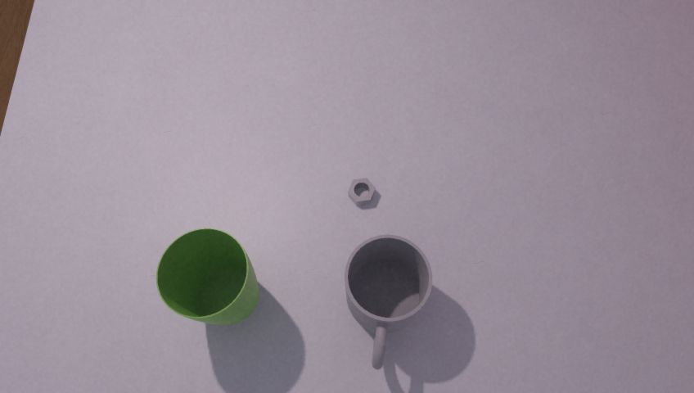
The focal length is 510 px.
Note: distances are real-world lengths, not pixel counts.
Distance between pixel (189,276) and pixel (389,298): 19.4cm
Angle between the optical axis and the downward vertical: 22 degrees
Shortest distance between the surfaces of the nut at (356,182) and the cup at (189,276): 12.8cm
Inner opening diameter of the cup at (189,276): 7.3cm
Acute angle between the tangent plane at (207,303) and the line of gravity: 89 degrees
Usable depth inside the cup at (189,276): 9.5cm
